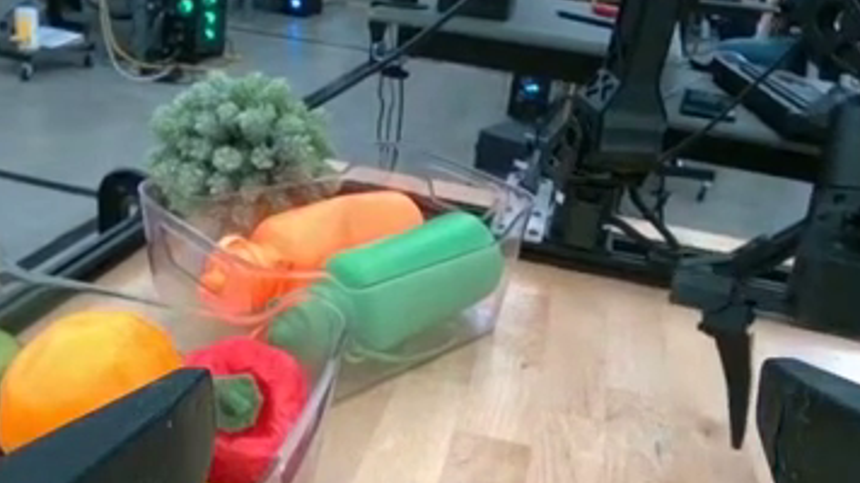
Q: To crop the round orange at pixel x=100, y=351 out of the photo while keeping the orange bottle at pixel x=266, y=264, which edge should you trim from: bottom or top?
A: bottom
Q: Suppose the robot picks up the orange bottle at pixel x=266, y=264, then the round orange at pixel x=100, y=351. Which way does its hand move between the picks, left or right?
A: left
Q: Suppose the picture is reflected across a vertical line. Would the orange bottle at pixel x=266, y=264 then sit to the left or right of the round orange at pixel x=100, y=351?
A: left
